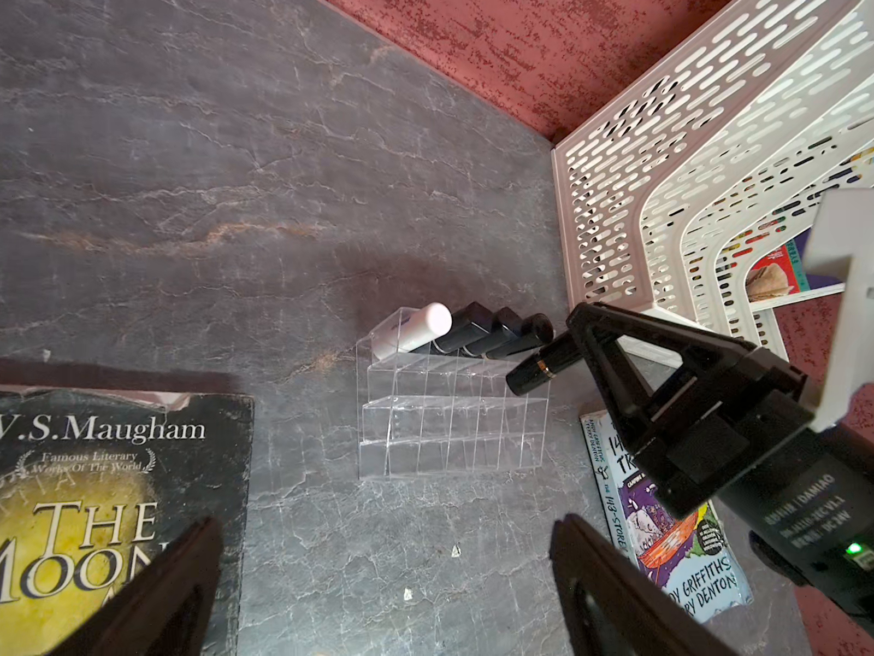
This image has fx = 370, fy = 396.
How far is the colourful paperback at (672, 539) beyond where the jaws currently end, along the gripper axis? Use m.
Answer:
about 0.176 m
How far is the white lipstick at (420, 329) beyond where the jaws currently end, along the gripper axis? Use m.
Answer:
about 0.124 m
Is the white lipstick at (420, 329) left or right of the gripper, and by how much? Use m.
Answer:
0.019 m to the right
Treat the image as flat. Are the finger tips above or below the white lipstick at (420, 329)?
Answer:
below
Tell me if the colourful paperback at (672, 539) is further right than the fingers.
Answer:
yes
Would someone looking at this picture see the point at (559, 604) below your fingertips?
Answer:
yes
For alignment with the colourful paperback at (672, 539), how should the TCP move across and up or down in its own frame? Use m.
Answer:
0.287 m to the right; 0.257 m down
